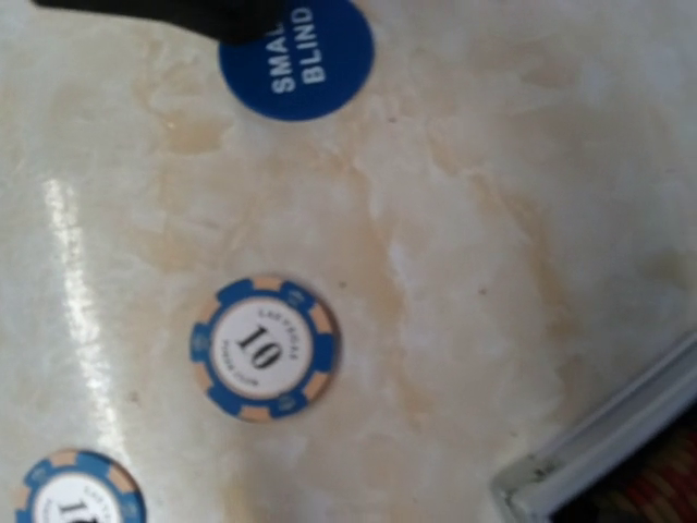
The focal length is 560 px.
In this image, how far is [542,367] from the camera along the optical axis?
16.2 centimetres

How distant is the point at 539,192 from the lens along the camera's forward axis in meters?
0.170

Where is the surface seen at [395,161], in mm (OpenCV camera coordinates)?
(16, -31, 168)

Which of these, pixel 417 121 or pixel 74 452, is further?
pixel 417 121

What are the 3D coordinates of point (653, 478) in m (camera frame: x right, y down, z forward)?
(0.079, 0.055, 0.125)

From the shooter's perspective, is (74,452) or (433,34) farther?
(433,34)

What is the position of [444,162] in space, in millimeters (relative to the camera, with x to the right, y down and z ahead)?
(31, -31, 169)

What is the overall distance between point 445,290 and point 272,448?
68mm

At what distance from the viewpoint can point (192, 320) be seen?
157mm

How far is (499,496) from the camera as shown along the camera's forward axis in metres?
0.155

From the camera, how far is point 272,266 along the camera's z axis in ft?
0.528

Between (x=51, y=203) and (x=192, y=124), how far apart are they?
0.050 meters

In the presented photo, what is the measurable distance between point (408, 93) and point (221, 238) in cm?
7.4

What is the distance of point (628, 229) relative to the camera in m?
0.170

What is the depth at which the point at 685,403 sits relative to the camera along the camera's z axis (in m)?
0.130

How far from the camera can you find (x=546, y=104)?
0.174 metres

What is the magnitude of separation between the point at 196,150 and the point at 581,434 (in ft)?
0.469

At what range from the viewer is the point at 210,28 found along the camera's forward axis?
146 millimetres

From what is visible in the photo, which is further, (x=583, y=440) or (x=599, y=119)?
(x=599, y=119)

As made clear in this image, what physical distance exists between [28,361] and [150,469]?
0.049 meters

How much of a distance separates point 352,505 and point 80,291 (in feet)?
0.333
